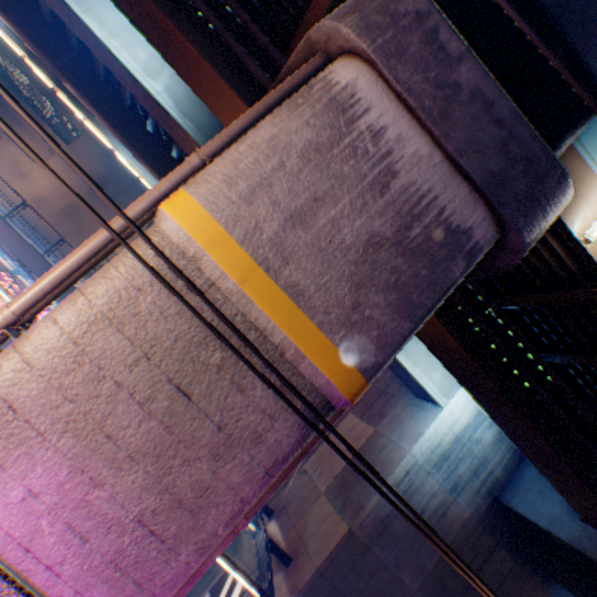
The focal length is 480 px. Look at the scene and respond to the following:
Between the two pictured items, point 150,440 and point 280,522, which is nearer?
point 150,440

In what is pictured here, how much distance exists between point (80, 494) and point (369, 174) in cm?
466

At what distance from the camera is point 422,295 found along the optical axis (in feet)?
19.9

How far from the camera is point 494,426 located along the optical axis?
17.2 m

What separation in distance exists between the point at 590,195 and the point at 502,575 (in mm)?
14961

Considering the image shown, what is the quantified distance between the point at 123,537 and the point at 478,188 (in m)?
5.74

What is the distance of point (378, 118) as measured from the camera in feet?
19.4

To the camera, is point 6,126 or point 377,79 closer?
point 6,126

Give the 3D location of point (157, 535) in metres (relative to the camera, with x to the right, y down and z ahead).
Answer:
(-1.41, 2.41, 5.42)

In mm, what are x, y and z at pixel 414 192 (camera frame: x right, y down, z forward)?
(1521, -1381, 6025)

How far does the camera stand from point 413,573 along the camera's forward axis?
1645 cm

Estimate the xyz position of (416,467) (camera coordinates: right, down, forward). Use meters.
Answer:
(4.01, 5.55, 16.46)

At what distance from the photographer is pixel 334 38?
5.96m

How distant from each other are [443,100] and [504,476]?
50.2ft

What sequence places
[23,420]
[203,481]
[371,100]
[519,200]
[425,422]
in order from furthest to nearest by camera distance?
[425,422] → [519,200] → [371,100] → [203,481] → [23,420]

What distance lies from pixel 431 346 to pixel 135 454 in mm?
8868

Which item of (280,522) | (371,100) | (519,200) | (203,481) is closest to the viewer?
(203,481)

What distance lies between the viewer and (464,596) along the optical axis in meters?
16.9

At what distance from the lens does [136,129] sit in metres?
25.1

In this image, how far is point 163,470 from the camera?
5.43 m

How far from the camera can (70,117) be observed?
1741 inches

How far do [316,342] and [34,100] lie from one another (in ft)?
162
